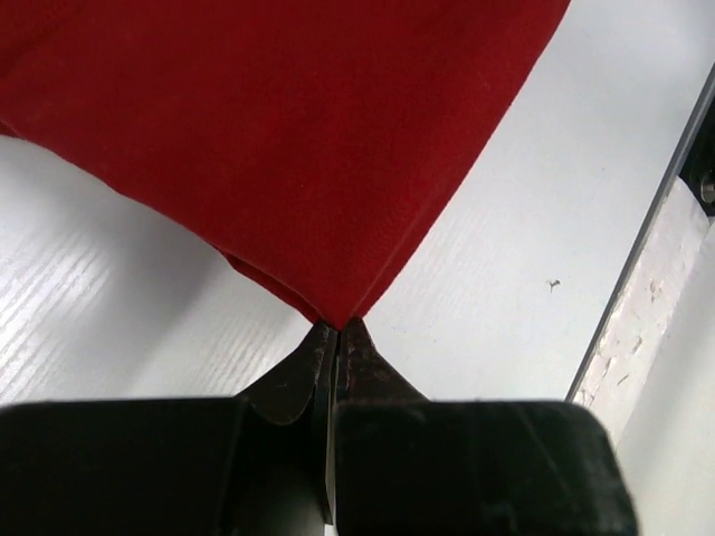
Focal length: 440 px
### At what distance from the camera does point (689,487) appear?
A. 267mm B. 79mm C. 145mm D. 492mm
D

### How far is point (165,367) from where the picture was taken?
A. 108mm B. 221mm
B

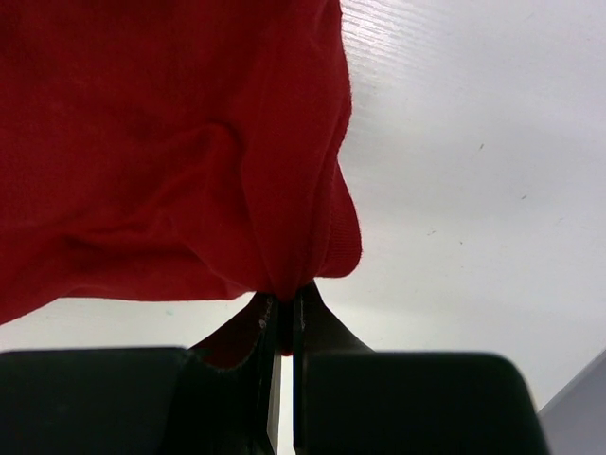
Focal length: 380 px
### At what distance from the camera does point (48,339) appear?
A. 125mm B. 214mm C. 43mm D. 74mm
B

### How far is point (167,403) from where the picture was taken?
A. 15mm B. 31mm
B

